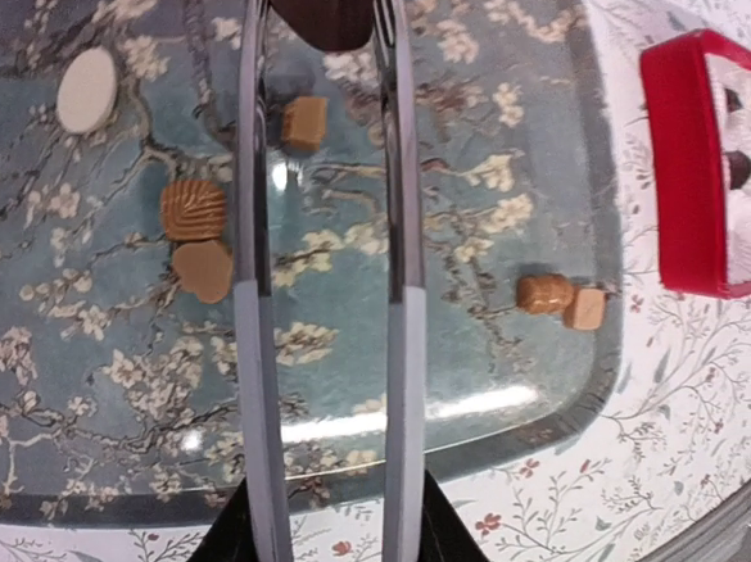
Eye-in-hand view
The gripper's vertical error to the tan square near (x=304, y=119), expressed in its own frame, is 7 cm up.
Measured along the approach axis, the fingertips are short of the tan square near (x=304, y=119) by 12 cm.
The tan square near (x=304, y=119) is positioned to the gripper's left.
